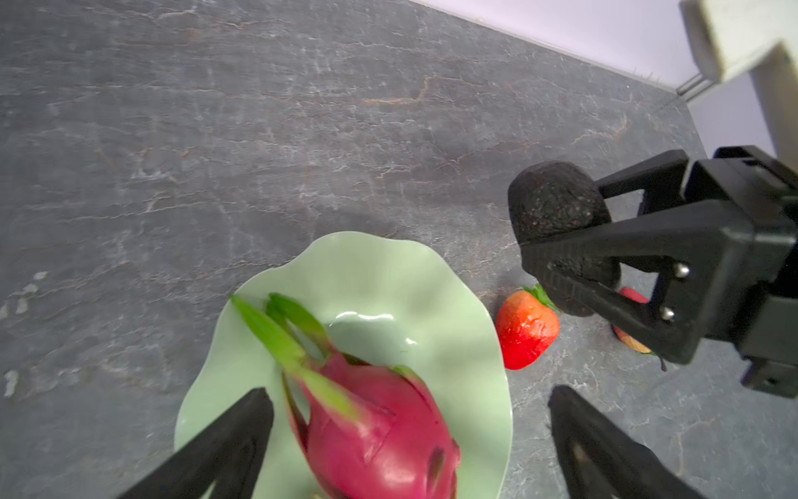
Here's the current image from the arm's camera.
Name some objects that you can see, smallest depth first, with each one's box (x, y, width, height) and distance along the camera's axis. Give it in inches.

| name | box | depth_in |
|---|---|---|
| pink dragon fruit | [231, 294, 230, 205] | 6.4 |
| light green plate | [175, 232, 337, 267] | 10.3 |
| red strawberry | [496, 284, 64, 86] | 10.7 |

